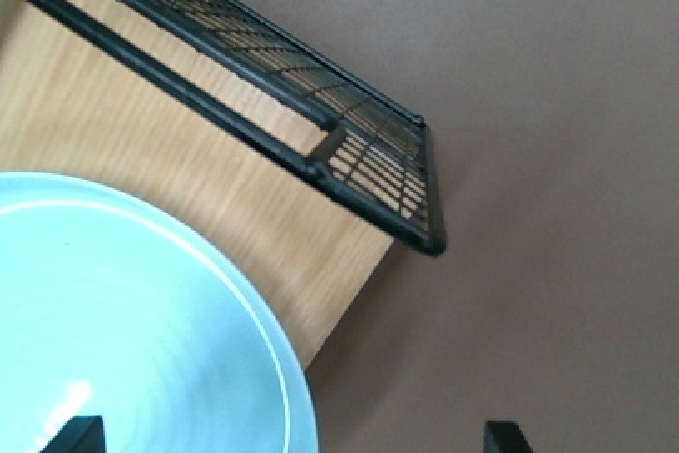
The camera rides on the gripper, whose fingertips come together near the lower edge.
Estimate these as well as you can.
What direction, left or right, puts the gripper in line with the pale-blue plate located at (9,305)? -> Left, as far as I can tell.
For the tool to point directly at the pale-blue plate, does it move up or down in the camera picture? -> Looks like up.
How far does the hand need to go straight ahead to be even with the pale-blue plate? -> Roughly 2.6 inches ahead of the tips.
